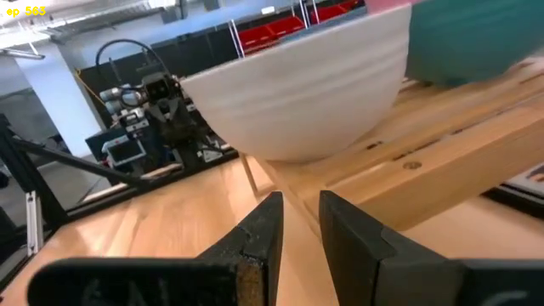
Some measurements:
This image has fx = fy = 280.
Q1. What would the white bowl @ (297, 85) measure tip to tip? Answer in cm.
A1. Estimated 11.1 centimetres.

